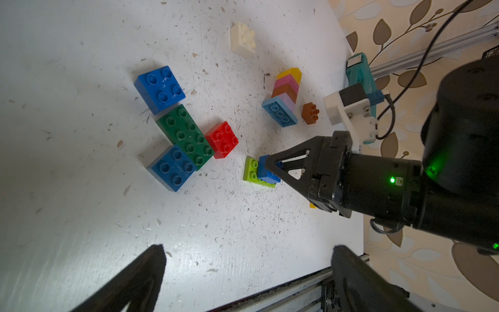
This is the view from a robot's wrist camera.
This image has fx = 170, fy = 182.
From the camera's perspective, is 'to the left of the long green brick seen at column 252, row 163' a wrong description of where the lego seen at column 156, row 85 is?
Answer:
no
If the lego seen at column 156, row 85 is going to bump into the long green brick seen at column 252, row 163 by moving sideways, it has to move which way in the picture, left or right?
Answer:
right
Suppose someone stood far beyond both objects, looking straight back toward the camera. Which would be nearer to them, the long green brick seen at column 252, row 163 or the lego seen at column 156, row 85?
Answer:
the long green brick
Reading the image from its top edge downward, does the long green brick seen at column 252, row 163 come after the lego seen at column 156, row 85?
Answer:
yes
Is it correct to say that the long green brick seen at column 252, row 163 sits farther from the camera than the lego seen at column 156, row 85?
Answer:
yes
